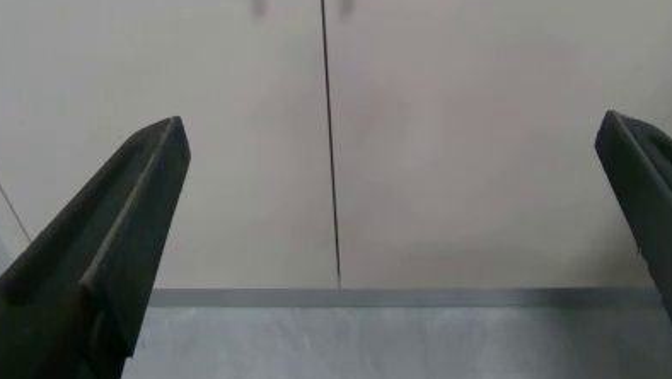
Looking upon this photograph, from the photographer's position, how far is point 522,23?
20.10 inches

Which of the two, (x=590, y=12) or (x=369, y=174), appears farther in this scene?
(x=369, y=174)

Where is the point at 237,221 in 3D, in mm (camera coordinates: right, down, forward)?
(-124, 39, 706)

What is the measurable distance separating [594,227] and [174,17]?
56.4 cm

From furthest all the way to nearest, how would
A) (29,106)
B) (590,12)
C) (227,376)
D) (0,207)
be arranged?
1. (227,376)
2. (0,207)
3. (29,106)
4. (590,12)

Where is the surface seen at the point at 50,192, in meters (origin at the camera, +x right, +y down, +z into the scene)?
(-0.342, 0.002, 0.670)

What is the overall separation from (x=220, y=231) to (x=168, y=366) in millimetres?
264

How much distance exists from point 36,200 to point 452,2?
539 millimetres

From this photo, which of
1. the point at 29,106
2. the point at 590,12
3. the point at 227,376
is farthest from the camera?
the point at 227,376

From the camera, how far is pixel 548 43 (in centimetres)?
52.4

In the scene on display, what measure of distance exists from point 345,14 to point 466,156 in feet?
0.73

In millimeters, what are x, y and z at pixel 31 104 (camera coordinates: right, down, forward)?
(-321, -90, 585)

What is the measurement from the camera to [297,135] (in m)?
0.61

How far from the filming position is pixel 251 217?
0.70 meters

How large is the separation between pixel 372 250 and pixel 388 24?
0.33m

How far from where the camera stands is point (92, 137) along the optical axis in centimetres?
61.3

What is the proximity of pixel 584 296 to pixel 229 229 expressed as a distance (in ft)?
1.89

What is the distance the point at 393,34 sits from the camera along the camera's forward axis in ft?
1.71

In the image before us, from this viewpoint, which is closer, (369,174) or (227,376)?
(369,174)

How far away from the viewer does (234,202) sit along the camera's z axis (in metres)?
0.68

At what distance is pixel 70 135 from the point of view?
611mm

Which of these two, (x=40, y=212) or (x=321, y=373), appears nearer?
(x=40, y=212)

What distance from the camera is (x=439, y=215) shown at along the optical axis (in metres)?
0.70
